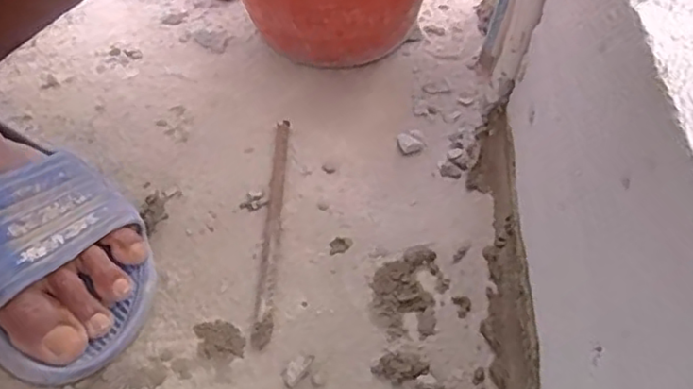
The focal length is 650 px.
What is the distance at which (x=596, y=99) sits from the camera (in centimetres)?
32.1

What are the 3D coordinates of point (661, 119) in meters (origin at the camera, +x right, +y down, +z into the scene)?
(0.119, -0.028, 0.245)

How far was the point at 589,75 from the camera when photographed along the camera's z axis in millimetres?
335

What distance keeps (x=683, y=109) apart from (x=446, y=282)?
0.227 meters

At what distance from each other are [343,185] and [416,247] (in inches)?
3.12

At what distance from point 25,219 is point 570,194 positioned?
1.033ft

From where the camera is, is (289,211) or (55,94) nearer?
(289,211)

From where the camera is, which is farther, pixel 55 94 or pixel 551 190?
pixel 55 94

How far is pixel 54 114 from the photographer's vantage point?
530 mm

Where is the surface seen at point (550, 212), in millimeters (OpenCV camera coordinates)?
(117, 11, 371)

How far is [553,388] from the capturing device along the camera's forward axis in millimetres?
332

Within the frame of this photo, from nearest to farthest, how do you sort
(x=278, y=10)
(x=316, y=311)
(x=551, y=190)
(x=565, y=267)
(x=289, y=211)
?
1. (x=565, y=267)
2. (x=551, y=190)
3. (x=316, y=311)
4. (x=289, y=211)
5. (x=278, y=10)

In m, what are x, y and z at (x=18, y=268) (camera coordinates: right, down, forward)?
(-0.188, 0.042, 0.371)

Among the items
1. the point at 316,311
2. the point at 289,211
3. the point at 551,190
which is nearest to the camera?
the point at 551,190

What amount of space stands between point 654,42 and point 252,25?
0.436 metres

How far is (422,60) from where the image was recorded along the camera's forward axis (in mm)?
609

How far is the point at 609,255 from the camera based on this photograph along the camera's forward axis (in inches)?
11.14

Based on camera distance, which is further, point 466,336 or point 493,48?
point 493,48

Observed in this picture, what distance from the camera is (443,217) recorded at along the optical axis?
47.6 cm

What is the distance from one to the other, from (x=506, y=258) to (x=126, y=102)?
33.5 centimetres

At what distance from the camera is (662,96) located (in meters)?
0.247

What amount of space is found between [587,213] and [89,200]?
300 millimetres

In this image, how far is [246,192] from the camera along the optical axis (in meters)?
0.481
